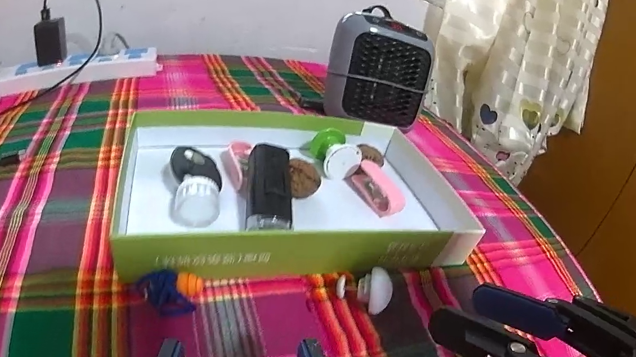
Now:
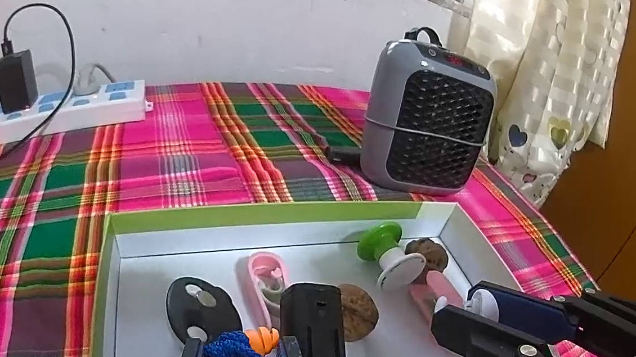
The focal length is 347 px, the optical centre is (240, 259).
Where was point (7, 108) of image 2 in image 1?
[42, 62]
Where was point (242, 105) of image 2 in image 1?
[235, 70]
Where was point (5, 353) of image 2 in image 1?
[45, 200]
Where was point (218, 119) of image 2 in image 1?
[214, 77]
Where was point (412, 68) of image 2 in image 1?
[360, 31]
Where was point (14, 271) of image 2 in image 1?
[55, 157]
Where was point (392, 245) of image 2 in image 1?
[336, 144]
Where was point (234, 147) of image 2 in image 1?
[226, 94]
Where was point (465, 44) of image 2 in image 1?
[438, 31]
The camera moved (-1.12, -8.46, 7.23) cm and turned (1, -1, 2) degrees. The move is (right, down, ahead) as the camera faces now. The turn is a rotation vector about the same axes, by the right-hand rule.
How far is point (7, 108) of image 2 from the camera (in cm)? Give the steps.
Same point in image 1: (42, 62)
Lens distortion: too large to triangulate
Depth by eye ≈ 29.9 cm
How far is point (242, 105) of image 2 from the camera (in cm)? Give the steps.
Same point in image 1: (235, 70)
Lens distortion: too large to triangulate
Depth by eye ≈ 38.6 cm
